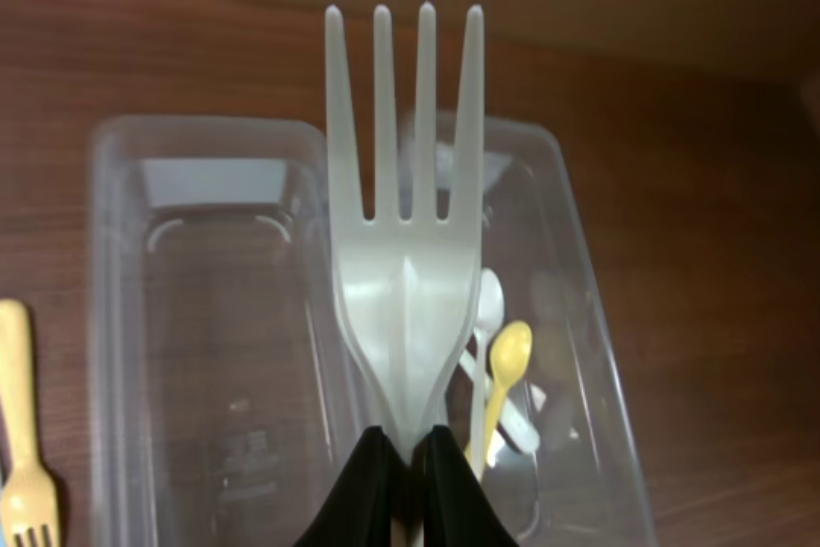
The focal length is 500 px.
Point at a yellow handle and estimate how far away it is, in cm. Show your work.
Position in the image: (5, 313)
Edge pixels: (0, 301), (36, 460)
Size in pixels = √((36 - 0)² + (460 - 301)²) = 163 px
Physical size ≈ 10.0 cm
Distance = focal length · physical size / size in pixels = 500 · 10.0 / 163 = 30.7 cm
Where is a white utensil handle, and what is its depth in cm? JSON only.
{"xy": [518, 426], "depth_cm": 38.1}
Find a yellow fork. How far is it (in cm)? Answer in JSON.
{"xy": [28, 499], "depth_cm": 27.2}
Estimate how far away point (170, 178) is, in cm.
32.0
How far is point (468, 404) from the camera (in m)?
0.371
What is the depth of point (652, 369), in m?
0.457
